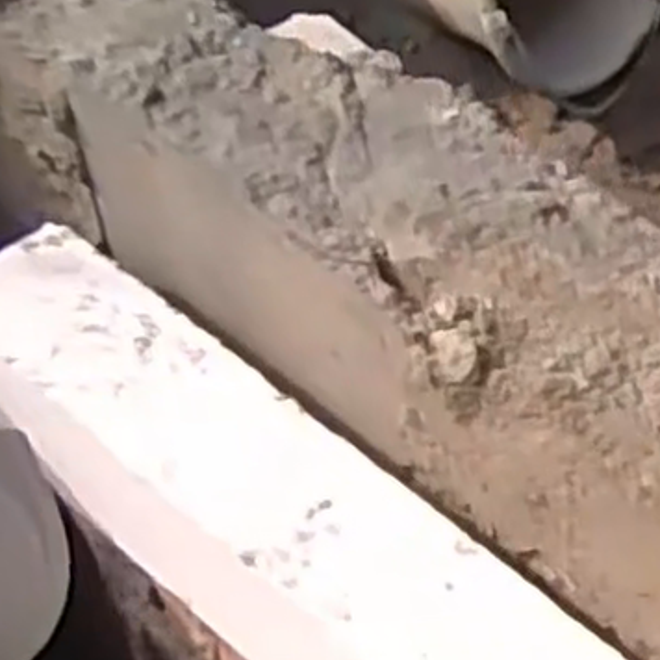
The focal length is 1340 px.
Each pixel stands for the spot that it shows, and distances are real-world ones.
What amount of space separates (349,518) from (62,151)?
0.319 metres

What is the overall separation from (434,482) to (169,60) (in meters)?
0.288

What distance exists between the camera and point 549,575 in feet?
2.479

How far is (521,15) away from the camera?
50.88 inches

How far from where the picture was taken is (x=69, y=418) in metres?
0.789

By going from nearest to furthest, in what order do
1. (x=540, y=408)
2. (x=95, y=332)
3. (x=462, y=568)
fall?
1. (x=540, y=408)
2. (x=462, y=568)
3. (x=95, y=332)

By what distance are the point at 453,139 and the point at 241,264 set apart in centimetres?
14.0

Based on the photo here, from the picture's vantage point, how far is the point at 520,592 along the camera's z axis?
0.730 meters

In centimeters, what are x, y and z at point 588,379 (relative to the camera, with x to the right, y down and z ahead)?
(13.2, 2.5, 68.0)

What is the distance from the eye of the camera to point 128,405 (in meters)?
0.791

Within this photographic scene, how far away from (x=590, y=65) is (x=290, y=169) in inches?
26.44

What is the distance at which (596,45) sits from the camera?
1326mm

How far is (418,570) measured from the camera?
73.0 centimetres

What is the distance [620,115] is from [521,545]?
2.387ft

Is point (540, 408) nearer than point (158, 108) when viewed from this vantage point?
Yes

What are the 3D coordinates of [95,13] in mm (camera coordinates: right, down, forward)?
(-140, -188, 827)

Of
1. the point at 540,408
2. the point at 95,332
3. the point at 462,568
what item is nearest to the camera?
the point at 540,408

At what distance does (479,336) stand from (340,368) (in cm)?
9.6

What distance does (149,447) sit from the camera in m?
0.774

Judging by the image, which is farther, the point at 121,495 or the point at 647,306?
the point at 121,495

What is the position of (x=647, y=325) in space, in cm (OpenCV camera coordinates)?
(16.4, -0.2, 69.2)

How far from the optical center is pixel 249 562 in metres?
0.738

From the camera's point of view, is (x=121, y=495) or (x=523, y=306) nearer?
(x=523, y=306)
